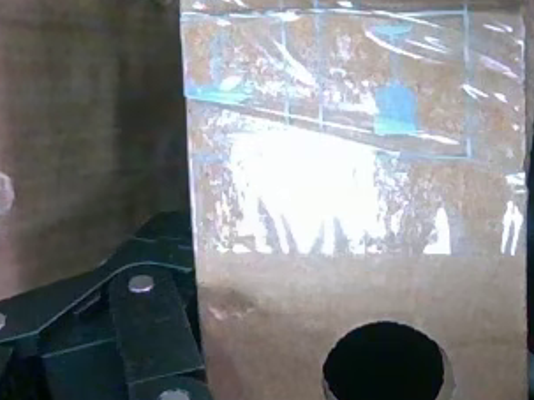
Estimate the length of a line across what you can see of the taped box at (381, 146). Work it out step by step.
Physical size ~ 5.4 cm
Edge pixels: (188, 148), (527, 146)
Size in the image = sqrt((527 - 188)**2 + (148 - 146)**2) = 339 px
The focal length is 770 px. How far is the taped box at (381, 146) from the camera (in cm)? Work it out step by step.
Depth = focal length * physical size / size in the image = 770 * 5.4 / 339 = 12.3 cm
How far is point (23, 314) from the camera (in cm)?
11.6
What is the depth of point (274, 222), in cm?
12.4
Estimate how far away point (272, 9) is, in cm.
12.0
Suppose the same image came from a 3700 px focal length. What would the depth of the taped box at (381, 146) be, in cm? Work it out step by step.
Depth = focal length * physical size / size in the image = 3700 * 5.4 / 339 = 58.9 cm
